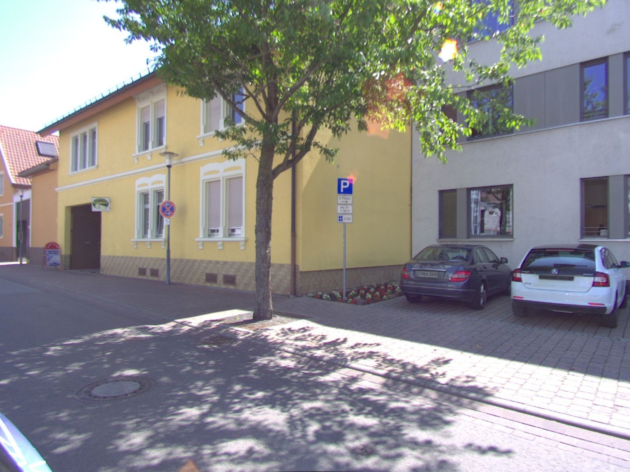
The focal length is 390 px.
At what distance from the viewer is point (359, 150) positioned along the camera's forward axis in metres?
12.1

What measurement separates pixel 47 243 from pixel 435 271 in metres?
22.4

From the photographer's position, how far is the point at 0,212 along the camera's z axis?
29347 millimetres

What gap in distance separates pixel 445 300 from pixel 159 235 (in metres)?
11.1

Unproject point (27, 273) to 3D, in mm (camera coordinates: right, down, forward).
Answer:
(-13277, 1677, 18255)

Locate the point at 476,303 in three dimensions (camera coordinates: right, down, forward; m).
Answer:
(3.52, 1.43, 8.53)

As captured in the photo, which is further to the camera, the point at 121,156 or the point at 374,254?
the point at 121,156

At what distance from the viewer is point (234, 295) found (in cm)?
1021

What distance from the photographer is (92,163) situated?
62.5ft

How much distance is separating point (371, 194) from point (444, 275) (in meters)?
4.96

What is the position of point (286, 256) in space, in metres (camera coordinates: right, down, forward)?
(-0.75, 0.52, 10.48)

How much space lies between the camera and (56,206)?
70.3 feet

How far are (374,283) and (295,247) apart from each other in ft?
11.9

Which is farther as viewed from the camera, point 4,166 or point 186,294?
point 4,166

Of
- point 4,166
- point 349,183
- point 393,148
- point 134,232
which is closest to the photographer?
point 349,183

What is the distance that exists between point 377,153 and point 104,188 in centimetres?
1239

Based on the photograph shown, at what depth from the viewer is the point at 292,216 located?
1024 cm

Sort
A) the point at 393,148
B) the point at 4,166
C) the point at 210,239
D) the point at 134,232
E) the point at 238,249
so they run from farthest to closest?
1. the point at 4,166
2. the point at 134,232
3. the point at 393,148
4. the point at 210,239
5. the point at 238,249

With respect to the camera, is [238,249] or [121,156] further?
[121,156]

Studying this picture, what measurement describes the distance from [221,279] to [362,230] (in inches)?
182

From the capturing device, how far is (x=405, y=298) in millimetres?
9858

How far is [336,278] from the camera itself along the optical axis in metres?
11.4

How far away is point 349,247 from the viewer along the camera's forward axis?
38.5ft
